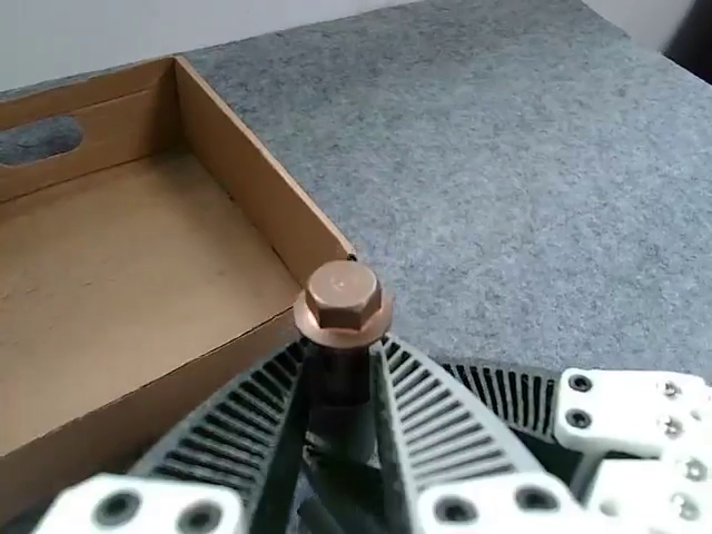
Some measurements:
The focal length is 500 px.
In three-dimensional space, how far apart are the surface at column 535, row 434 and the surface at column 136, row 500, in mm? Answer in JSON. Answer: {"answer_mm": 87}
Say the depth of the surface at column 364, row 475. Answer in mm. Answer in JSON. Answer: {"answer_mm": 130}
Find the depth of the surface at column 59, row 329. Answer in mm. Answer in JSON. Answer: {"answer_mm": 265}
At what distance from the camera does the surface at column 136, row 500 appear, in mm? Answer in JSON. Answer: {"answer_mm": 73}
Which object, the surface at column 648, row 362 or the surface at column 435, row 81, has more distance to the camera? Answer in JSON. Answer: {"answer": "surface at column 435, row 81"}
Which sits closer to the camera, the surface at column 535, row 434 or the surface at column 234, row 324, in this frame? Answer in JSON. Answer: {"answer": "surface at column 535, row 434"}
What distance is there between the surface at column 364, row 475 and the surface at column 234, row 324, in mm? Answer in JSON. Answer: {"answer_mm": 167}
